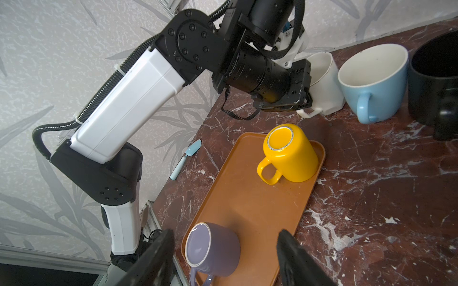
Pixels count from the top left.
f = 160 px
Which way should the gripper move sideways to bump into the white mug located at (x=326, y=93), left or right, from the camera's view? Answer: right
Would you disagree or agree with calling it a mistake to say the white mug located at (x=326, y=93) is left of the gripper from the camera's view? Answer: agree
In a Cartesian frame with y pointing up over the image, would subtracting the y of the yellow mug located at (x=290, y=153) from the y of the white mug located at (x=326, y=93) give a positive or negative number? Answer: positive
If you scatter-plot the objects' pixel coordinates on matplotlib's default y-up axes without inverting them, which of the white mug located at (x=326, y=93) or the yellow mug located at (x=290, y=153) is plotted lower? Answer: the white mug
